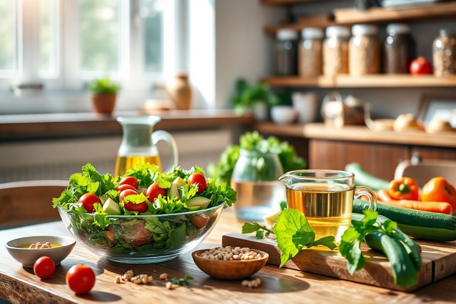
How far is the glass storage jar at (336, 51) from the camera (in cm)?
328.3
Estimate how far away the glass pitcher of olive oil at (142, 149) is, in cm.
138.9
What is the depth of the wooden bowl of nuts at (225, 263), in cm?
91.8
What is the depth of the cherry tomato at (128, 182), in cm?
106.1
